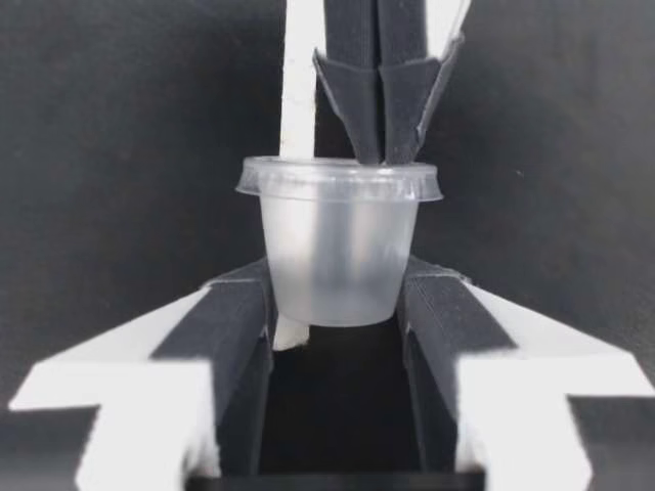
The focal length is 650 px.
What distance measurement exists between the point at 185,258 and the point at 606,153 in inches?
4.25

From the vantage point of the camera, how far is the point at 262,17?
0.169 m

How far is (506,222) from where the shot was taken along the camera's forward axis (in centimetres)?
16.1

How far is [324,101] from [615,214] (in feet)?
0.255

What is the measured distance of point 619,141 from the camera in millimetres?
167

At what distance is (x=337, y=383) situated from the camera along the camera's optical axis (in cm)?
15.2

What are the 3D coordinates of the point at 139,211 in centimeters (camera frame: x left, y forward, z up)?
(5.0, 15.8, 0.7)

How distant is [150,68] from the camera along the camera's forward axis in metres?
0.166

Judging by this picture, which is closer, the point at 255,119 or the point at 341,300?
the point at 341,300

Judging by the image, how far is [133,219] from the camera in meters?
0.158

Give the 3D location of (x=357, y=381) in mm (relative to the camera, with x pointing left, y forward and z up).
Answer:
(-2, 152, -32)

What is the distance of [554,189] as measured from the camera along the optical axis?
163mm

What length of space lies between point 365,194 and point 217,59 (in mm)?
77

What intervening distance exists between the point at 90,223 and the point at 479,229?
94 mm

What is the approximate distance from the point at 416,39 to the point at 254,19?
6.9 centimetres

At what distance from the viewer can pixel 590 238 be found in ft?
0.528

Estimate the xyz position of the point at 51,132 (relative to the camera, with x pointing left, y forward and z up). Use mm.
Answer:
(73, 161, 27)

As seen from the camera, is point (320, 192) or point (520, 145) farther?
point (520, 145)

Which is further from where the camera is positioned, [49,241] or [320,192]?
[49,241]

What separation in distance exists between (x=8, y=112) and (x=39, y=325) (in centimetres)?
5.4

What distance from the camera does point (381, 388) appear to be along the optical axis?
0.152 m
